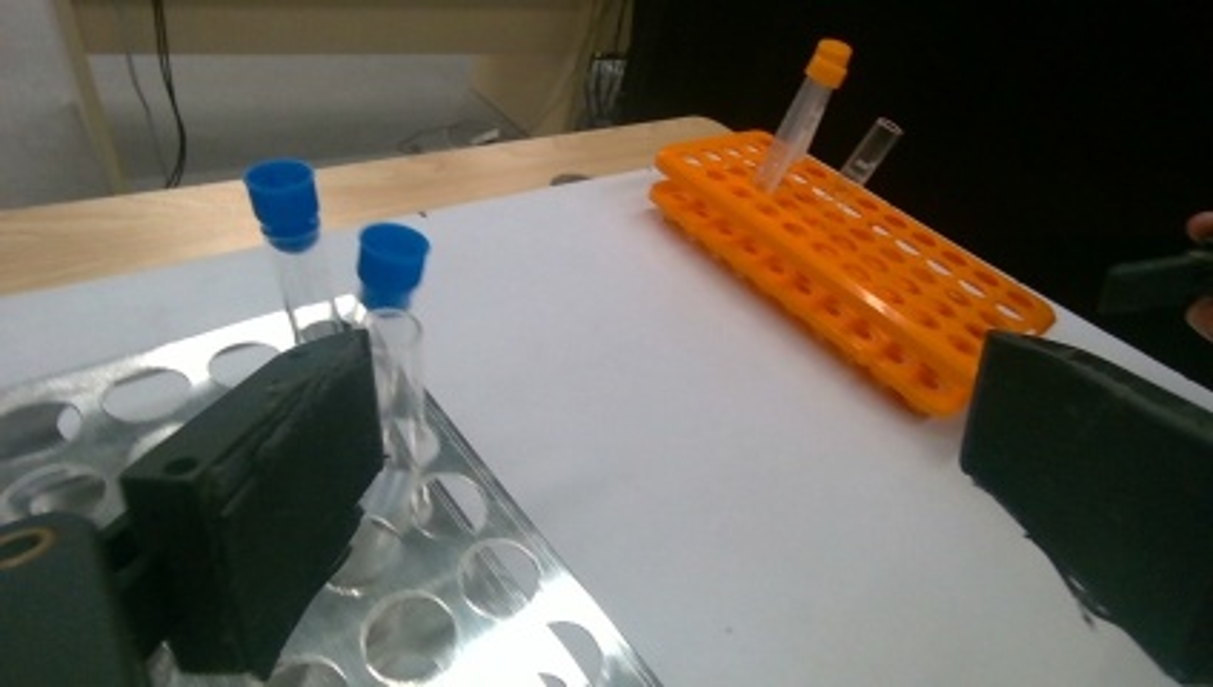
(1) Does `assert z(the blue cap at pixel (278, 178)) <= z(the orange-capped tube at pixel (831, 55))` pass, with z the distance along the camera's optical axis?
Solution: yes
(2) In the camera view, does sliding the blue cap at pixel (278, 178) toward the orange-capped tube mean moving it left or right?
Solution: right
(3) Using a heat-style depth colormap where near is light and far is dark, would the blue cap at pixel (278, 178) or the orange-capped tube be the darker patch? Answer the blue cap at pixel (278, 178) or the orange-capped tube.
Solution: the orange-capped tube
(4) Scanning upward from the bottom edge of the image, which of the blue cap at pixel (278, 178) or the orange-capped tube do you hit last?
Solution: the orange-capped tube
(5) If someone looks at this photo as it is, which side, left or right, should they search for the orange-capped tube?
Solution: right
(6) If the photo were a map with north at the top, would the orange-capped tube be south of the blue cap at pixel (278, 178)?
Solution: no
